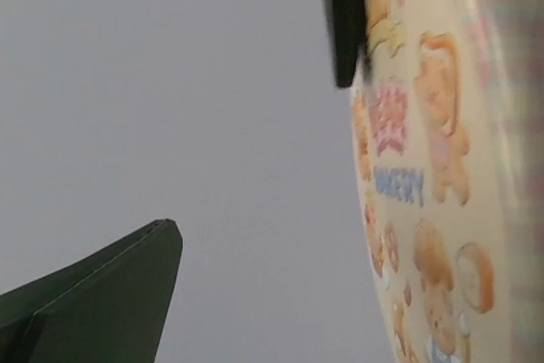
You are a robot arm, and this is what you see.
To bring the tool in line with the bear-print tin near (x=498, y=194), nudge it right.
In camera coordinates, the bear-print tin near (x=498, y=194) has a depth of 70 millimetres.
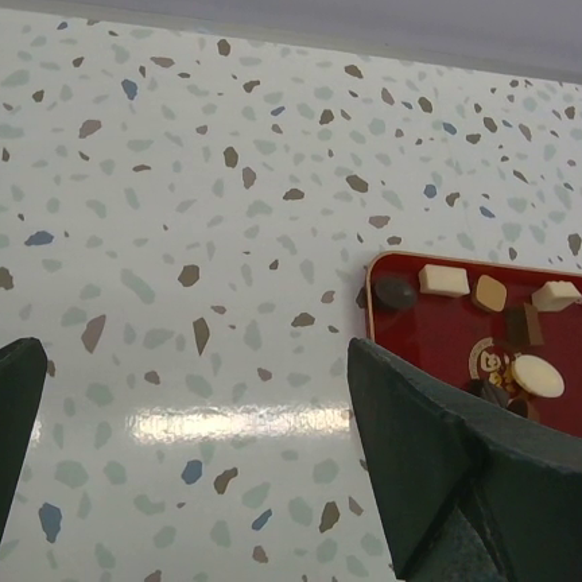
To bring the tool in line with the chocolate near (x=392, y=291), nudge it right.
In camera coordinates, the tray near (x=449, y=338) has a depth of 411 millimetres.
